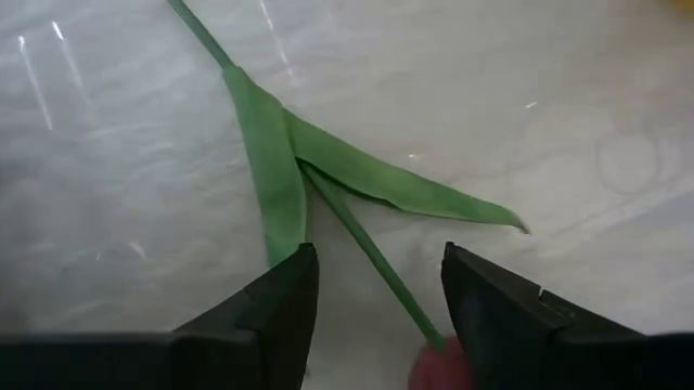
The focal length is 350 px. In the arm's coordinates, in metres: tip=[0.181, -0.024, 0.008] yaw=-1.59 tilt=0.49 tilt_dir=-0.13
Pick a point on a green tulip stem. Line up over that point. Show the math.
Green tulip stem: at (372, 254)
Where the gripper would land: (375, 258)
Error right in the picture ~ -0.001 m
Error up in the picture ~ 0.001 m
Picture right, in the arm's axes = (cos(yaw), sin(yaw)) = (cos(-1.59), sin(-1.59)) = (-0.019, -1.000)
Picture up, in the arm's axes = (-sin(yaw), cos(yaw)) = (1.000, -0.019)
Move = error right * picture right + error up * picture up = -0.001 * (-0.019, -1.000) + 0.001 * (1.000, -0.019) = (0.001, 0.001) m
Goal = tip + move = (0.181, -0.024) + (0.001, 0.001) = (0.182, -0.023) m
Distance to move = sqrt(0.001**2 + 0.001**2) = 0.001 m
Lined up already (within 0.02 m)? 0.001 < 0.02, so yes
